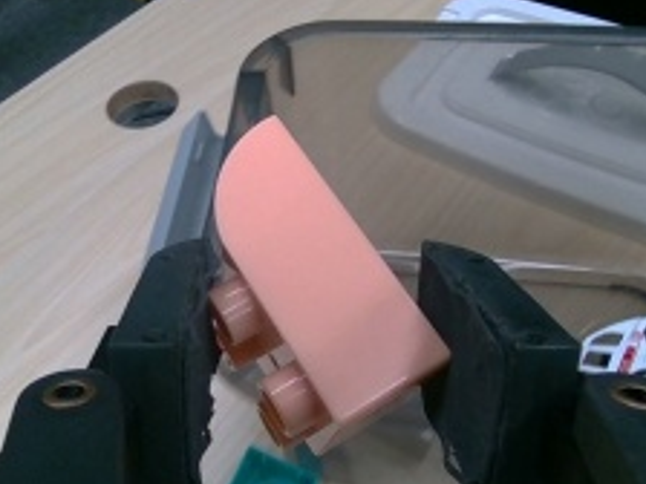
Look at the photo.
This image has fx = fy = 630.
(1) What's the range from the camera to pixel (x=99, y=171)? No need to be exact. Say it as you would aloud.
Solution: Thirty-eight centimetres
(2) What distance separates pixel (x=18, y=373) from the camera? No need to be exact. Say it as you would aloud.
Solution: Thirty centimetres
(3) Need depth of pixel (x=217, y=36) from the camera. No need to be exact. Say it as you would aloud.
Solution: Forty-seven centimetres
(4) Camera-to-pixel (x=485, y=90) range? No need to be exact. Say it as you would aloud.
Solution: Forty-one centimetres
